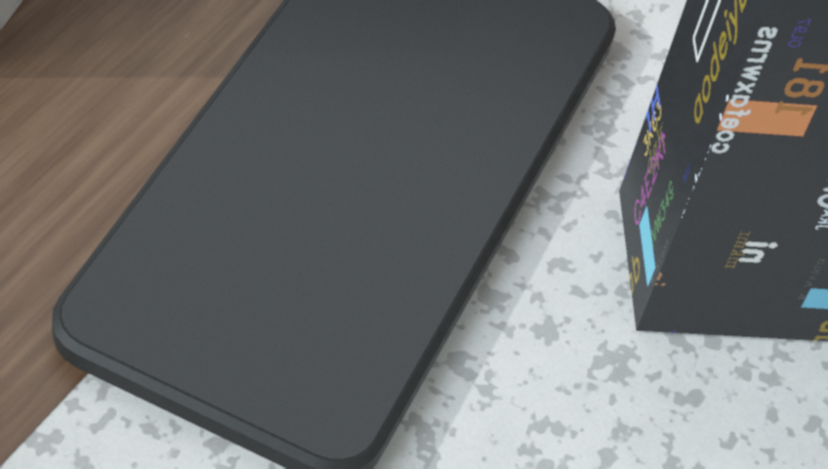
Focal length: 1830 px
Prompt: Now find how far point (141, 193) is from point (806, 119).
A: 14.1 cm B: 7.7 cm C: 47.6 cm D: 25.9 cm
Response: A

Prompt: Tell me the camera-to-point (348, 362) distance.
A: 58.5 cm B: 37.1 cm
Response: B

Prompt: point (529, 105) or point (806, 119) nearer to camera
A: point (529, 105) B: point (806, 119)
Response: B

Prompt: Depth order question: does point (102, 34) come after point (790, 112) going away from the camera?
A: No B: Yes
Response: B

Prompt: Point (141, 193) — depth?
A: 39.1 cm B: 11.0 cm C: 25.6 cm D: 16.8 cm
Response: A

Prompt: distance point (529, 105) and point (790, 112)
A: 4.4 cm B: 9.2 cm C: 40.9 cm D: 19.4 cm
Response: B

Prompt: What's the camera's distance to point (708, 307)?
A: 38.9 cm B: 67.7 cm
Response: A

